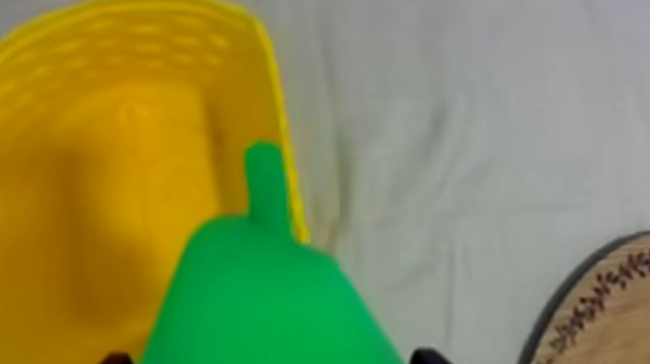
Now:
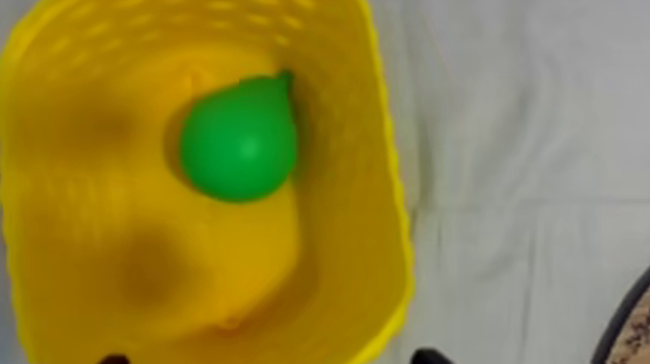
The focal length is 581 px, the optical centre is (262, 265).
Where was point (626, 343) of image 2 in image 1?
[550, 345]
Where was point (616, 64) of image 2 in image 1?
[533, 80]
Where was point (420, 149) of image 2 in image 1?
[338, 170]
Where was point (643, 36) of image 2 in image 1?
[561, 52]
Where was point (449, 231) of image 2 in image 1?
[367, 245]
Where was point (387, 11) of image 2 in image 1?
[307, 43]
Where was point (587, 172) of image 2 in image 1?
[504, 183]
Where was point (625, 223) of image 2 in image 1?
[544, 230]
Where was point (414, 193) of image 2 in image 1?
[333, 210]
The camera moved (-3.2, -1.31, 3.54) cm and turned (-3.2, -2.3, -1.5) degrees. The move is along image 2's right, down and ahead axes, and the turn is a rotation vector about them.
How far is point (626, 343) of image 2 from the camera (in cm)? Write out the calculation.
Same point in image 1: (550, 345)
Lens distortion: too large to triangulate
Depth by eye ≈ 36.3 cm
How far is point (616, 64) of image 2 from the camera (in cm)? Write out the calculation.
Same point in image 1: (533, 80)
Lens distortion: too large to triangulate
Depth by eye ≈ 37.4 cm
